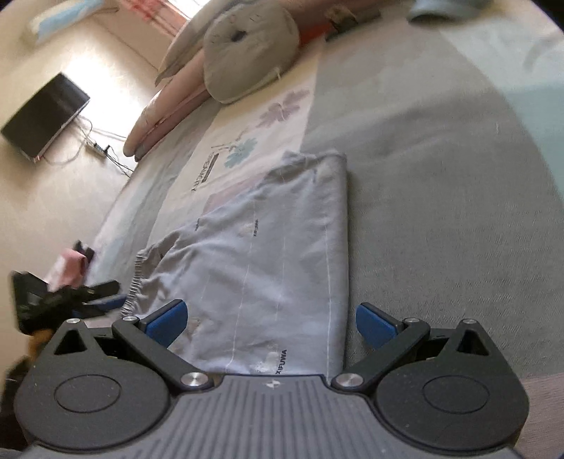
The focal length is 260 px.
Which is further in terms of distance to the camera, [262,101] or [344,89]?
[262,101]

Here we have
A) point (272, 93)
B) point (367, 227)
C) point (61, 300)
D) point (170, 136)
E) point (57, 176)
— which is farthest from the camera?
point (57, 176)

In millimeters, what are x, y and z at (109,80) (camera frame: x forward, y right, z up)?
(1675, -1485, 1459)

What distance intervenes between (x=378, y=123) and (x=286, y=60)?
0.418m

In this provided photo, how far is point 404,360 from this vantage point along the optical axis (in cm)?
6.6

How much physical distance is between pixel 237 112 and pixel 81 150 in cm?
171.8

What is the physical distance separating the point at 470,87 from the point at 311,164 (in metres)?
0.195

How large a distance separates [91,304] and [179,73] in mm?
978

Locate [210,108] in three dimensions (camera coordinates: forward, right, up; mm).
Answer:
(773, -212, 443)

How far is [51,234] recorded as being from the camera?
129.6 cm

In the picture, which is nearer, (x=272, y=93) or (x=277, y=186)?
(x=277, y=186)

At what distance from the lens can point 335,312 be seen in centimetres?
16.7

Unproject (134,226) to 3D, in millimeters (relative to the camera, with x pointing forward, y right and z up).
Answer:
(629, -373, 43)

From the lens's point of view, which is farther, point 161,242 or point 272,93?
point 272,93

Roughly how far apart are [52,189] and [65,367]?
2.001 m

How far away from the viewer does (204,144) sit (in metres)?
0.572

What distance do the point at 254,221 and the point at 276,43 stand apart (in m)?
0.498

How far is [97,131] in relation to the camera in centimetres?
161.1

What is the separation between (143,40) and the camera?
1841 mm

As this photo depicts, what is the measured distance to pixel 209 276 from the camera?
0.849 ft

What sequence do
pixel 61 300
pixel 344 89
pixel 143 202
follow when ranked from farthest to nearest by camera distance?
pixel 143 202 > pixel 344 89 > pixel 61 300

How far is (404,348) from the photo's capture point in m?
0.067

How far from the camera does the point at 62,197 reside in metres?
1.381
